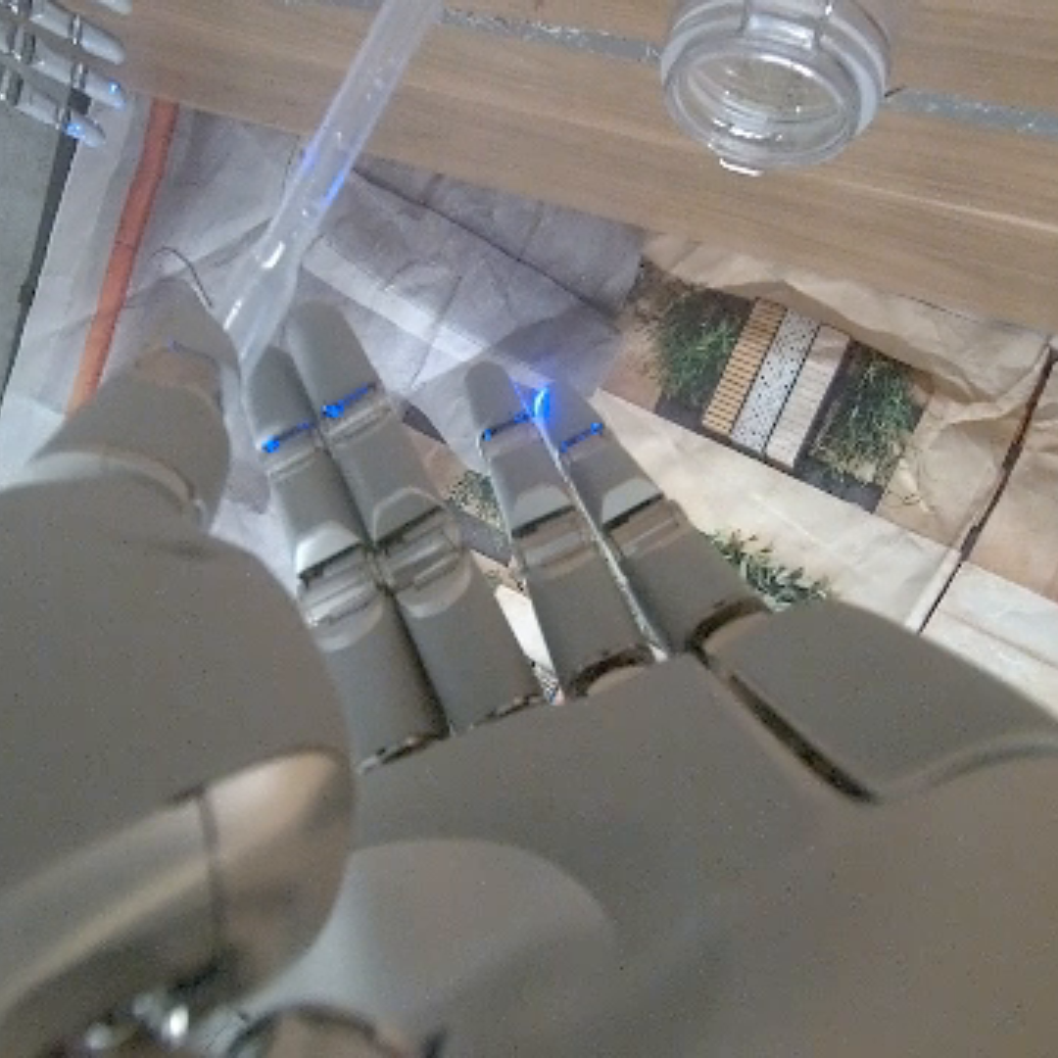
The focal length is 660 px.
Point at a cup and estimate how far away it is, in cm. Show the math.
Pixel: (780, 69)
Edges: (662, 88), (886, 88)
Span in the image = 886 - 662 = 224 px
Physical span ≈ 7.3 cm
Depth = focal length * physical span / span in the image = 660 * 7.3 / 224 = 21.5 cm
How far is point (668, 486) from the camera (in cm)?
61.8
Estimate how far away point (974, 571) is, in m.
0.54
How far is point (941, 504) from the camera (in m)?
0.55
